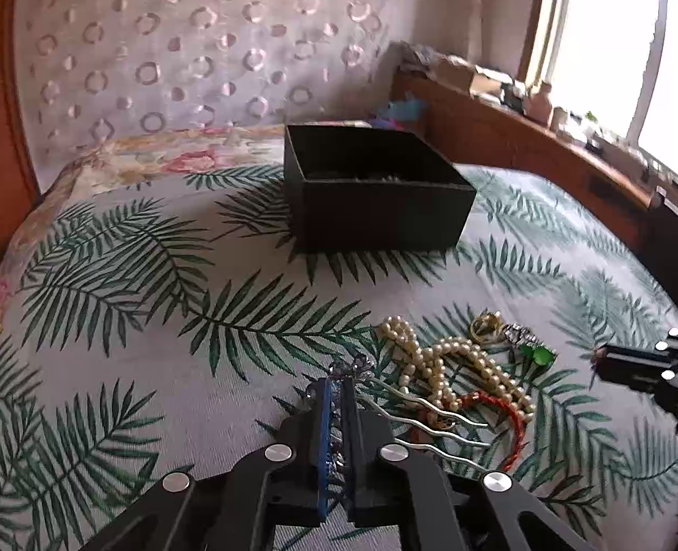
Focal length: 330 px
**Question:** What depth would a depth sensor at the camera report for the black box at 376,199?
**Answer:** Somewhere near 209 millimetres.

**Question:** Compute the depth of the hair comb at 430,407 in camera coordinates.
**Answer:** Approximately 146 millimetres.

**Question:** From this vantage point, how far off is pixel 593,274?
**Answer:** It's about 270 millimetres away.

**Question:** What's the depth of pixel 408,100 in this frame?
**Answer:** 1788 millimetres or so.

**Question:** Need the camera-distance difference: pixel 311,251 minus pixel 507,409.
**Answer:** Pixel 311,251 sits 78 millimetres further back.

